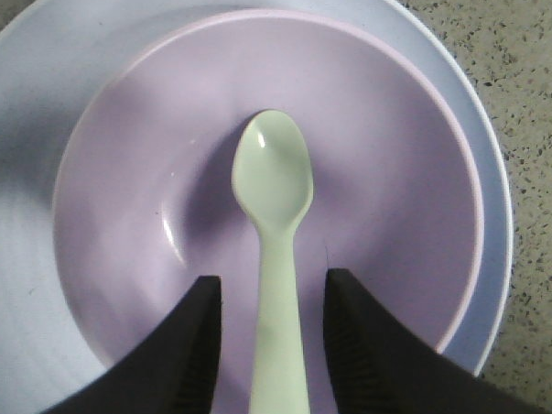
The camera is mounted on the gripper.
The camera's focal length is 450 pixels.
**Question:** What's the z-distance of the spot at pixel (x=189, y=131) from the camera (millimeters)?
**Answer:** 171

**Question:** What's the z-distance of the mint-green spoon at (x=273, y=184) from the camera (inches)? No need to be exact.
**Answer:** 7

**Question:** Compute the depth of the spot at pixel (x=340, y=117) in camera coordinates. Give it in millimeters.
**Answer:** 185

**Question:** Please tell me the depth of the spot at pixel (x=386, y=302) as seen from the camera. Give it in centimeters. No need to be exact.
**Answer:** 18

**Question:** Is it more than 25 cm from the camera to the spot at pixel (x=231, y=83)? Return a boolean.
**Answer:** false

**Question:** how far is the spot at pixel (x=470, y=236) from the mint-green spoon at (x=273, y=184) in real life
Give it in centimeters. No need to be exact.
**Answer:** 7

